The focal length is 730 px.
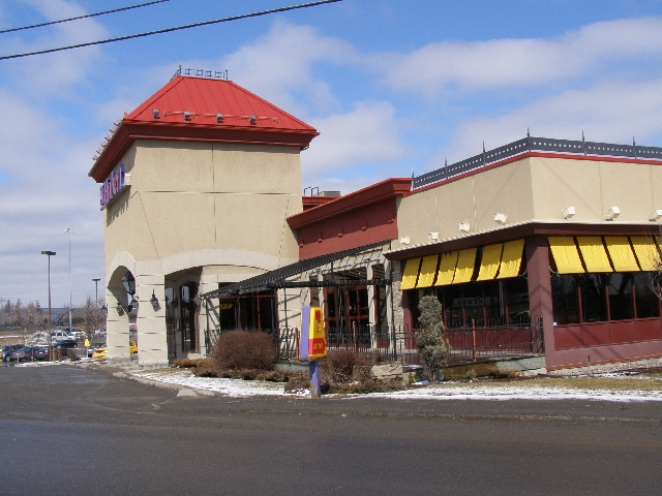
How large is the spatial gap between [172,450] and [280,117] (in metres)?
23.5

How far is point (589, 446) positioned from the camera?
904cm

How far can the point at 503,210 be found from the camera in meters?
19.3

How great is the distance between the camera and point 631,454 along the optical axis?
8.55 m

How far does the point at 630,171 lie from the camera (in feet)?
66.0

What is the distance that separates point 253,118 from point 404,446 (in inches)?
901

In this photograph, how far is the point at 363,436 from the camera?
34.5 ft

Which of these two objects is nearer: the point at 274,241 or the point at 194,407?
the point at 194,407

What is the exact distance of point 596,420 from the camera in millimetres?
10711

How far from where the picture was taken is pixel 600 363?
1919 centimetres

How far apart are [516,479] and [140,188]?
77.9 ft

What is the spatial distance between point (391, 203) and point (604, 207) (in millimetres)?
7162

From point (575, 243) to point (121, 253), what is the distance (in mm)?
20014

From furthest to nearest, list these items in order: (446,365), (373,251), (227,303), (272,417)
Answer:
(227,303) → (373,251) → (446,365) → (272,417)

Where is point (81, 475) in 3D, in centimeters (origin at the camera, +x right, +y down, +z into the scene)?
(-287, 262, 840)

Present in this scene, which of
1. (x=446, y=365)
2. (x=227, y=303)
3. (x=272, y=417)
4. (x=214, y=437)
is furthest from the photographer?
(x=227, y=303)

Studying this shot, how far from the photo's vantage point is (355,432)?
10938 mm

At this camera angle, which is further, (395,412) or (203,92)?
(203,92)

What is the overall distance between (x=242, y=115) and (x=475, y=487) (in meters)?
25.4

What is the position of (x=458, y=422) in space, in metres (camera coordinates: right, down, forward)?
(2.00, 2.73, 11.45)

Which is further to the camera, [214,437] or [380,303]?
[380,303]

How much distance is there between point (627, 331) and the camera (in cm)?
2008

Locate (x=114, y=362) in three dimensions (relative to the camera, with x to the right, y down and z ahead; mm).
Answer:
(-10631, 5607, 35906)
